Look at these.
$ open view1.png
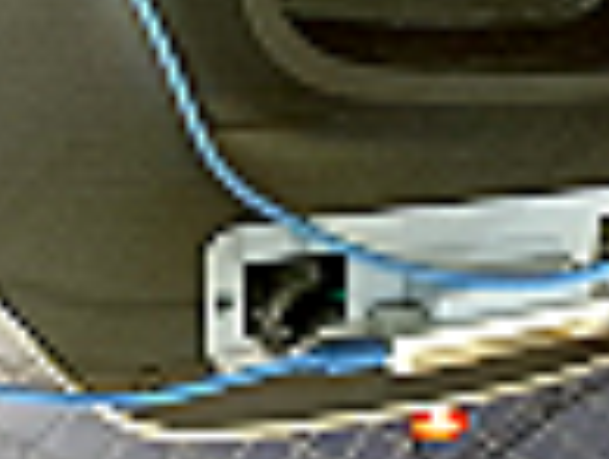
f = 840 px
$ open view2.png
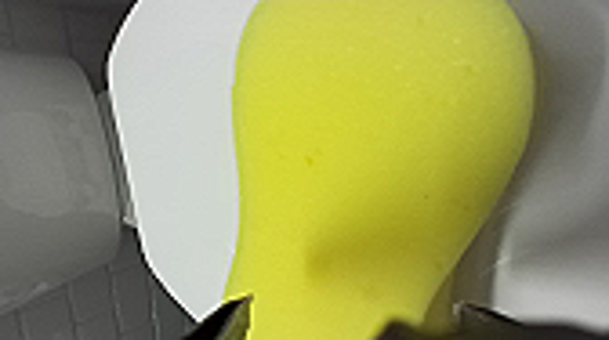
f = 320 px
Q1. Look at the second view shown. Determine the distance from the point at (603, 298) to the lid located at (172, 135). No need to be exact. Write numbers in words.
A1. Twelve inches.

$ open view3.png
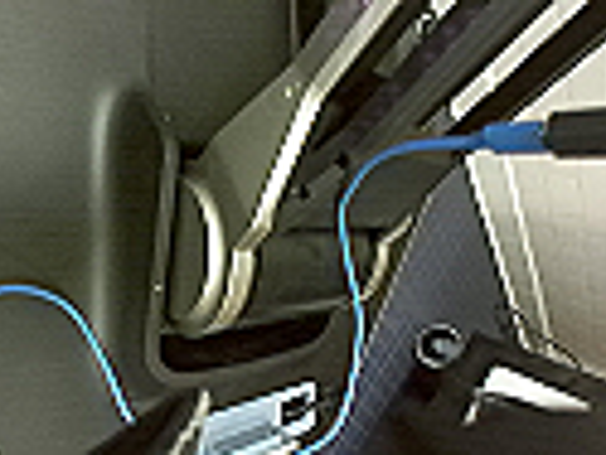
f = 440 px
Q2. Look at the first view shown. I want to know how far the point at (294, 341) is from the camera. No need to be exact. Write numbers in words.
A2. Eleven inches.

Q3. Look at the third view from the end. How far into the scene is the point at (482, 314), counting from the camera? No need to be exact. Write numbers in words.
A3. Twelve inches.

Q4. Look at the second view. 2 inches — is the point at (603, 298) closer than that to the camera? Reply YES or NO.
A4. NO.

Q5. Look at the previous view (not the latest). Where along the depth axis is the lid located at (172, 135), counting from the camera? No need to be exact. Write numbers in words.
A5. Twelve inches.

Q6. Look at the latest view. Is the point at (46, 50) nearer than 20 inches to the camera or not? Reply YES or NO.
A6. YES.

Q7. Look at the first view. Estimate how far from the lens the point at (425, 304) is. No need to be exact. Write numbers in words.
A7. Twelve inches.

